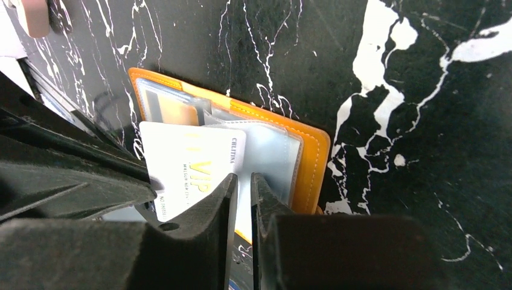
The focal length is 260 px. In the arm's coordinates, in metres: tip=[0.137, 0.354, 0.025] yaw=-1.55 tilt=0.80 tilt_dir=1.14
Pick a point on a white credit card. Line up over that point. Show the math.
White credit card: at (192, 153)
Spot straight below the gripper: (248, 174)
Gap right in the picture ≈ -0.023 m
Gap up in the picture ≈ 0.014 m
Picture right, in the arm's axes = (cos(yaw), sin(yaw)) = (cos(-1.55), sin(-1.55)) = (0.021, -1.000)
Picture up, in the arm's axes = (-sin(yaw), cos(yaw)) = (1.000, 0.021)
Move = gap right × picture right + gap up × picture up = -0.023 × (0.021, -1.000) + 0.014 × (1.000, 0.021) = (0.014, 0.023) m
Goal = tip + move = (0.137, 0.354) + (0.014, 0.023) = (0.151, 0.377) m
Distance to move = √(0.014² + 0.023²) = 0.027 m
Already lined up (within 0.02 m)? 0.027 ≥ 0.02, so no
